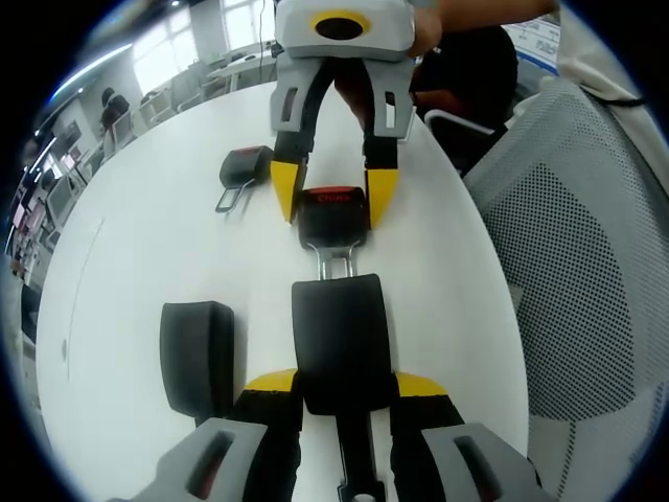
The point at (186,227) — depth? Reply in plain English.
That's 0.181 meters.
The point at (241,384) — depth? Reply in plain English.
That's 0.120 meters.
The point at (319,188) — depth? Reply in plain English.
That's 0.159 meters.
